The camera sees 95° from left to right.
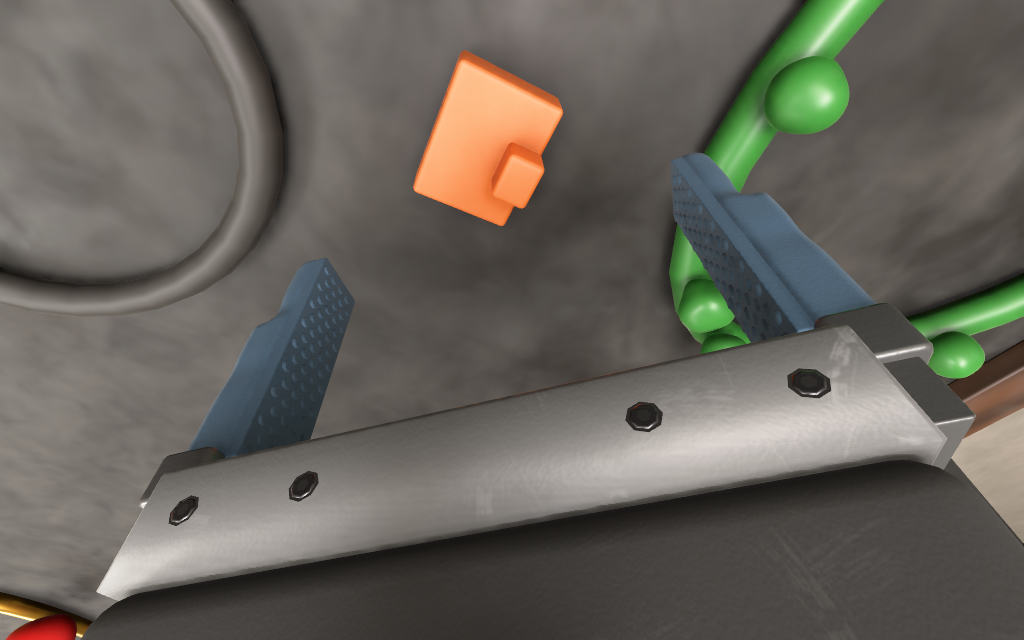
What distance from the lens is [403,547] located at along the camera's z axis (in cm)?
6.0

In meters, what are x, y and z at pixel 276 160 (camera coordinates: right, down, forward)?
(-0.089, -0.061, 0.179)

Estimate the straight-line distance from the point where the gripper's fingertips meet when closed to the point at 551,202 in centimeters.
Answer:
6.5

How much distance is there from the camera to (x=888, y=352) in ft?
0.24

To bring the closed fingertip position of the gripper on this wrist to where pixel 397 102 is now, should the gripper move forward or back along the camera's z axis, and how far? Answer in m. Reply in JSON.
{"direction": "forward", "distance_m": 0.025}

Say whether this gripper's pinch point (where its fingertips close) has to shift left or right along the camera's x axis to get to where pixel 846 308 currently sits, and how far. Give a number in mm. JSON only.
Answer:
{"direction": "right", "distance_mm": 62}

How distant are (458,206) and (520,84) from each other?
51 millimetres

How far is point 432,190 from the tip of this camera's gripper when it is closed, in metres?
0.05

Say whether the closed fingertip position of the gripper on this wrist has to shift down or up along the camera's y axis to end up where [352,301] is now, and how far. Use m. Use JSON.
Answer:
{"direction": "down", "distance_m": 0.020}

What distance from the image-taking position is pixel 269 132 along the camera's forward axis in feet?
0.56

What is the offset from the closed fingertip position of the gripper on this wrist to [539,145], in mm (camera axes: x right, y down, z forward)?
(15, -38, 23)

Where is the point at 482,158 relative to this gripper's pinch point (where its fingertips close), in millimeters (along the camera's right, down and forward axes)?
(-6, -34, 25)

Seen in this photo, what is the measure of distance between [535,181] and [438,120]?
0.04 meters

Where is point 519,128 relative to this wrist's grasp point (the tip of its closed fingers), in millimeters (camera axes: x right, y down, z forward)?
(7, -42, 18)

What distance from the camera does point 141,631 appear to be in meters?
0.06

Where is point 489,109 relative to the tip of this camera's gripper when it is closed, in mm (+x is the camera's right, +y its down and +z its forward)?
(-3, -47, 13)

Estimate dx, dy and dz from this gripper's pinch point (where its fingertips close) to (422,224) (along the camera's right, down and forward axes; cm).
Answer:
(-3.6, -1.6, 6.0)

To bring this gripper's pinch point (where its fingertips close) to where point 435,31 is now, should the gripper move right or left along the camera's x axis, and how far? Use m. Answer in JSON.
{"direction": "left", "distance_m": 0.022}

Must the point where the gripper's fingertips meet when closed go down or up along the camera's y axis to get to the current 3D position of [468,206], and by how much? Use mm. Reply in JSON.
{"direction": "up", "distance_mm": 19}

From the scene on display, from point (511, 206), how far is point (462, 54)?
5.6 cm
